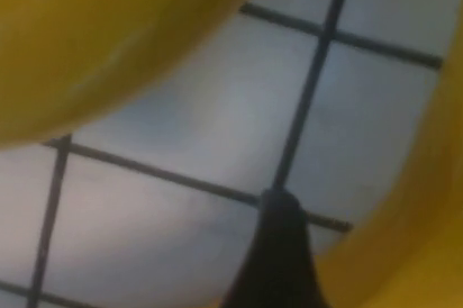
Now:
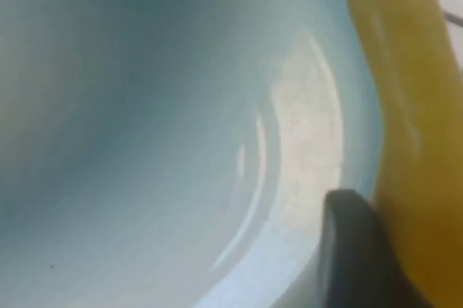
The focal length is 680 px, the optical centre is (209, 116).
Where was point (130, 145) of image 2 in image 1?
out of view
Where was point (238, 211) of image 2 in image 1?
out of view
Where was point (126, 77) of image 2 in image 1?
out of view
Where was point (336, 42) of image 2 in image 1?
out of view
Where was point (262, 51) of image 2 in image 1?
out of view
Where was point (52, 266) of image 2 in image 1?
out of view
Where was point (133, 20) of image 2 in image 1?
out of view
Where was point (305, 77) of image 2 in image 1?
out of view
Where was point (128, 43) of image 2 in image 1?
out of view
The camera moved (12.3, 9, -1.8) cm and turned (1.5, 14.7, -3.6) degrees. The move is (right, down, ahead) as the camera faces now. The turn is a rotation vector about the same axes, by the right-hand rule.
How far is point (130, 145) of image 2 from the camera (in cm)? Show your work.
In image 1: out of view, so can't triangulate
Depth: about 20.9 cm
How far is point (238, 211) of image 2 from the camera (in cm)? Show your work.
In image 1: out of view, so can't triangulate
Depth: about 21.8 cm
